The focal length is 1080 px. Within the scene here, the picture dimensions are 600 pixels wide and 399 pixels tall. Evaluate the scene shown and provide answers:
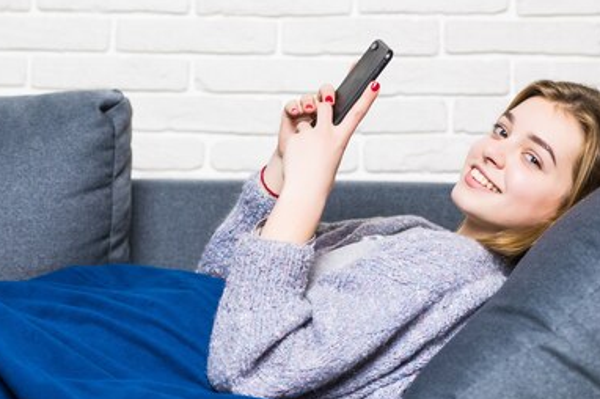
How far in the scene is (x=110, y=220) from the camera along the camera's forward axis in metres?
1.82

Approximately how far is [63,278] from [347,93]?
20.5 inches

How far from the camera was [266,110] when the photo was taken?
213cm

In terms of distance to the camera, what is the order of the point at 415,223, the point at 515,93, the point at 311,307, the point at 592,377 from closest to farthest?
the point at 592,377 < the point at 311,307 < the point at 415,223 < the point at 515,93

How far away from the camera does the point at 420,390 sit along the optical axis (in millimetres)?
1205

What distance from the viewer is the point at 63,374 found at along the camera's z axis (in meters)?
1.31

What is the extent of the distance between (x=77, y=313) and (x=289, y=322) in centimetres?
32

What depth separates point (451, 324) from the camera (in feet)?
4.58

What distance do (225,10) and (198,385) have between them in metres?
0.96

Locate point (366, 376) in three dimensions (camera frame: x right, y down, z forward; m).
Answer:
(0.08, 0.22, 1.37)

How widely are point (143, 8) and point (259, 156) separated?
1.22 feet

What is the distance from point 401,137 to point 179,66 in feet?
1.51

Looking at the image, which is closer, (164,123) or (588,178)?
(588,178)

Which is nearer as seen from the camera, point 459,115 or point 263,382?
point 263,382

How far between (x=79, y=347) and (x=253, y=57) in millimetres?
912

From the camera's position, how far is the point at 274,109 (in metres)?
2.13

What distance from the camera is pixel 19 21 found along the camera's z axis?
7.05ft

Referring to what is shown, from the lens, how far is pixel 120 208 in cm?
183

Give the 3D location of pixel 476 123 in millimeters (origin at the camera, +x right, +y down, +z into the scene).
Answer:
(344, -148, 2119)

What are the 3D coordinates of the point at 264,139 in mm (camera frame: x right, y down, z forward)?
(-70, -119, 2134)

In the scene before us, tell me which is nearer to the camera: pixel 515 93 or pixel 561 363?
pixel 561 363

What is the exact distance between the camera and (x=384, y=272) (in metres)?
1.42

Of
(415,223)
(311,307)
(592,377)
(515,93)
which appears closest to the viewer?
(592,377)
